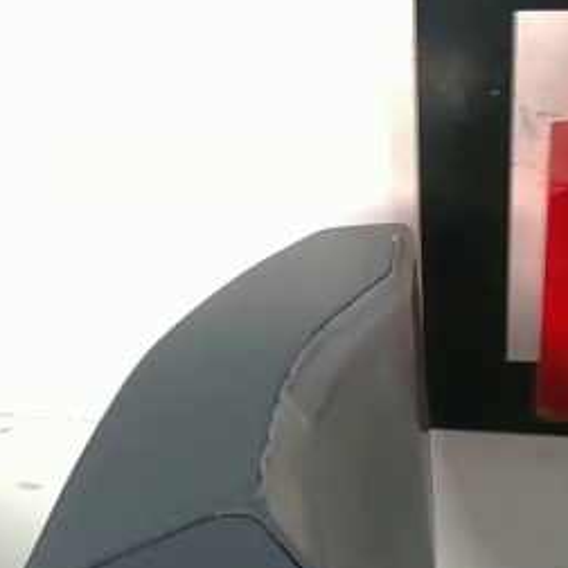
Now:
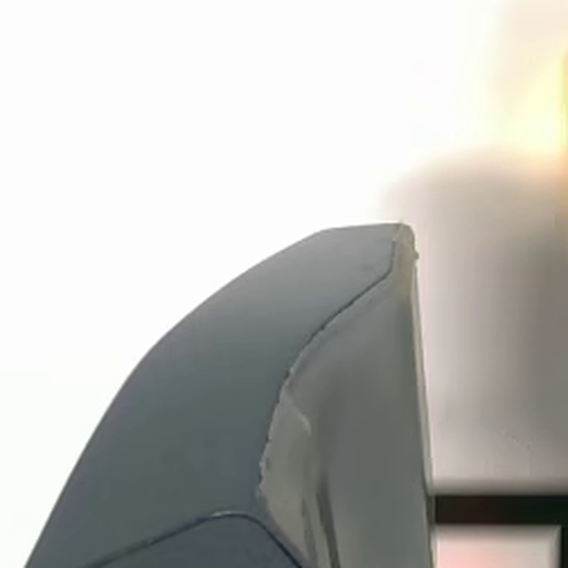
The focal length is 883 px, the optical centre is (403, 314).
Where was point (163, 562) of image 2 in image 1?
on the gripper
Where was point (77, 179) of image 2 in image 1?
out of view
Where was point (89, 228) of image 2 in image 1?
out of view
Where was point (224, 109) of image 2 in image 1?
out of view
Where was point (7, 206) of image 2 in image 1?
out of view
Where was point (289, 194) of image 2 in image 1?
out of view
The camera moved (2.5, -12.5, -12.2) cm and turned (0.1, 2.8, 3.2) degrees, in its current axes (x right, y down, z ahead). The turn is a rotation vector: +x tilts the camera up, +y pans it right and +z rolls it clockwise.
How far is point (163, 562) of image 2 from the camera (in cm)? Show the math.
In image 1: it moves with the camera, so can't triangulate
Depth ≈ 7.2 cm
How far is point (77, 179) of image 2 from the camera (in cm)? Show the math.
In image 1: out of view, so can't triangulate
Depth ≈ 23.3 cm
